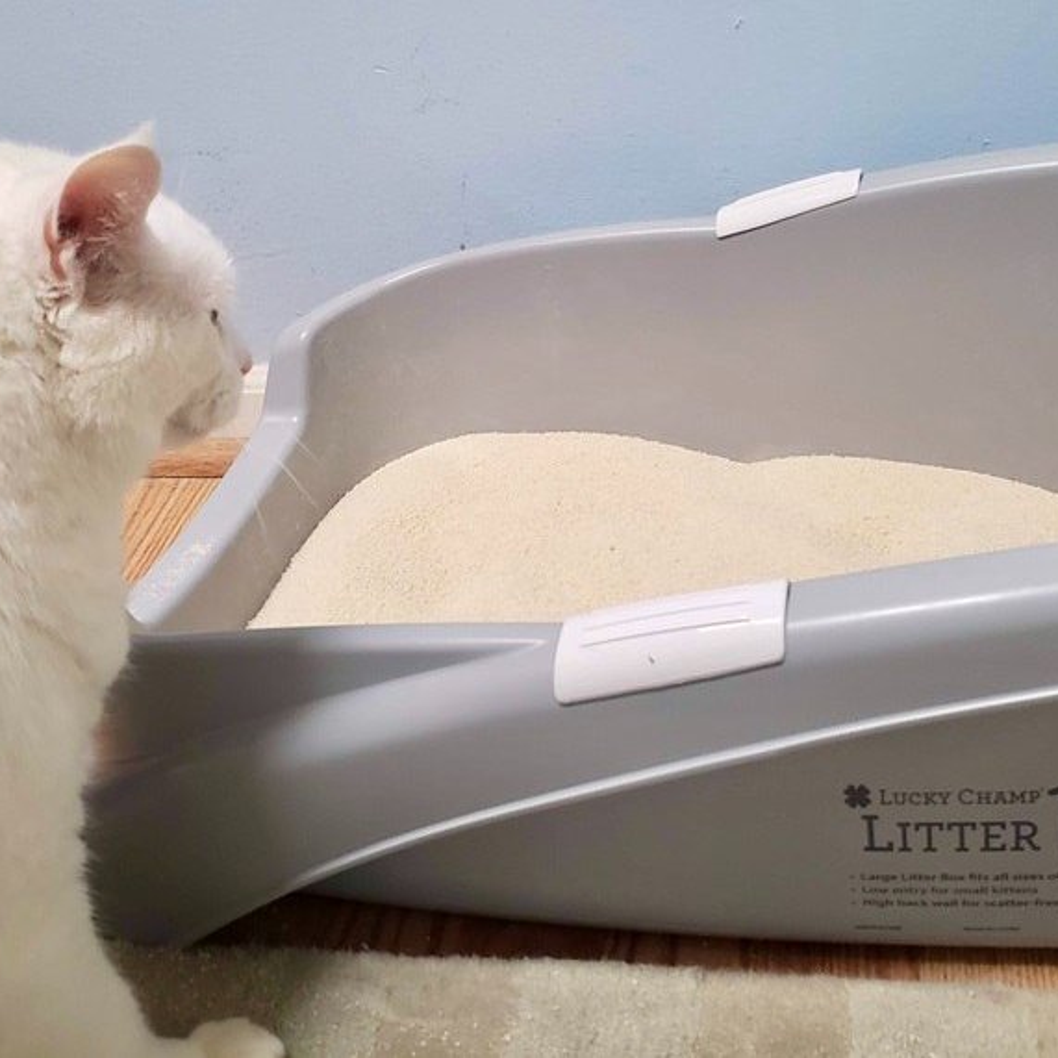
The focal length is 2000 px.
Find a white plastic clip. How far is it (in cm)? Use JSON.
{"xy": [669, 642], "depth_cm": 78.8}
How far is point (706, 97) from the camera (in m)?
1.161
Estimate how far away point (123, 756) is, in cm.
90.4
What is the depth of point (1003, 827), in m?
0.818
